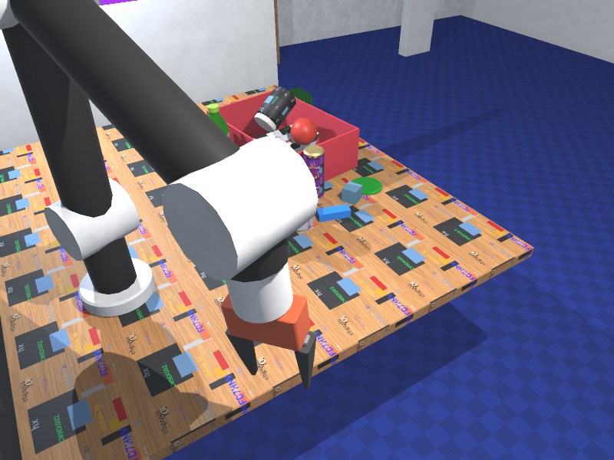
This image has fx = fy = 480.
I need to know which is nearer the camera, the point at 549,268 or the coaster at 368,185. In the depth comparison of the point at 549,268 and the coaster at 368,185, the closer one is the coaster at 368,185.
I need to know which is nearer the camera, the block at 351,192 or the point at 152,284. In the depth comparison of the block at 351,192 and the point at 152,284, the closer one is the point at 152,284.
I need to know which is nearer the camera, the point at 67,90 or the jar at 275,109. In the depth comparison of the point at 67,90 and the jar at 275,109, the closer one is the point at 67,90.
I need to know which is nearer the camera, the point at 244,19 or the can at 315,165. In the depth comparison of the point at 244,19 and the can at 315,165, the closer one is the can at 315,165.
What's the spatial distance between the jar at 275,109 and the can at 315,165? The can at 315,165 lies at a distance from the jar at 275,109 of about 0.8 ft.
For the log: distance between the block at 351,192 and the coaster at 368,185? The real-world distance between the block at 351,192 and the coaster at 368,185 is approximately 0.3 ft.
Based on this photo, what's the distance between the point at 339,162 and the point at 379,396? Straight-line distance, the point at 339,162 to the point at 379,396: 2.4 ft.
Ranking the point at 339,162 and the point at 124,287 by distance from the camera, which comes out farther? Of the point at 339,162 and the point at 124,287, the one farther from the camera is the point at 339,162.
